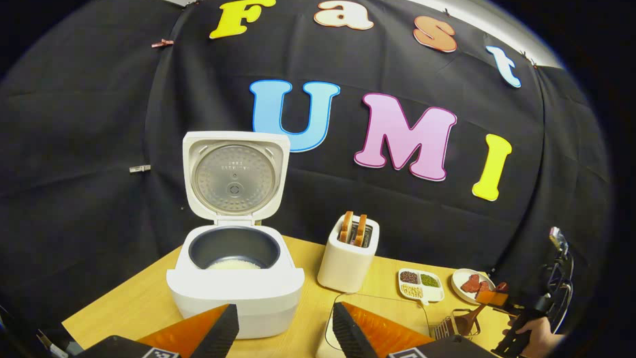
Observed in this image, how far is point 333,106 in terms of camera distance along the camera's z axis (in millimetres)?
741

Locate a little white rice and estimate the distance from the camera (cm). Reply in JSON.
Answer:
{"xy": [234, 264], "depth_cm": 50.2}

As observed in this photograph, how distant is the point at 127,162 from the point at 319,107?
82.2cm

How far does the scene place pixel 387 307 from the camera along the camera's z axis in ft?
1.510

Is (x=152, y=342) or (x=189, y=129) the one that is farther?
(x=189, y=129)

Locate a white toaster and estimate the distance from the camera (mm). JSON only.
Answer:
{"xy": [348, 255], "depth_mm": 478}

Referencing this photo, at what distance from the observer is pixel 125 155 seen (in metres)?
0.644

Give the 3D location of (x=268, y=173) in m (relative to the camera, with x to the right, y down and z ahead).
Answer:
(-0.116, -0.016, 0.504)

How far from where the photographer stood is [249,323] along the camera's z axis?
0.266m

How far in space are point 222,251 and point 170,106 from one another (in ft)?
2.463

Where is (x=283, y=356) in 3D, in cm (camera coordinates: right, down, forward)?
(-4.8, 38.1, 28.1)

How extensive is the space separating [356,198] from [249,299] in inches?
23.24

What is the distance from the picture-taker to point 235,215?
0.508 meters

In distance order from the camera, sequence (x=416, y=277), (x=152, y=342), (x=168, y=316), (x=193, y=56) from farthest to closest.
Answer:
(x=193, y=56) → (x=416, y=277) → (x=168, y=316) → (x=152, y=342)

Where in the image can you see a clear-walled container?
[326, 350]

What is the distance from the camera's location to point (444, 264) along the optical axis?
753mm

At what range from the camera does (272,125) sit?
778mm

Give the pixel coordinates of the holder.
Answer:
(452, 326)

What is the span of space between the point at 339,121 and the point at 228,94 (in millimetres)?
452

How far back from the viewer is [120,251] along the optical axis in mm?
615

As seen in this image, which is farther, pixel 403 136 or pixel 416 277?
pixel 403 136
